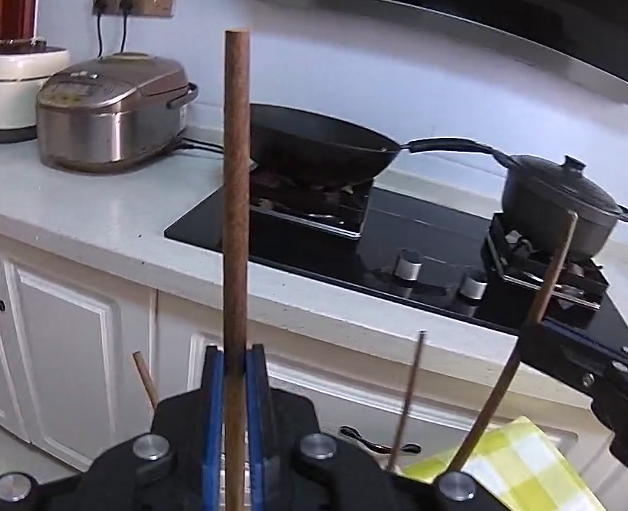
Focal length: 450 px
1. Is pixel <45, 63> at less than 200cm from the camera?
yep
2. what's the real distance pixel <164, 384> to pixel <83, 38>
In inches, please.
Looks like 38.4in.
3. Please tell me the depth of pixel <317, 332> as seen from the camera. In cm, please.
Maybe 53.7cm.
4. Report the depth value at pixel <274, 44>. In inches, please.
Maybe 38.1in.
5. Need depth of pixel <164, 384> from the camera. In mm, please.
About 680mm from the camera.
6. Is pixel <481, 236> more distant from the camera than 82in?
nope
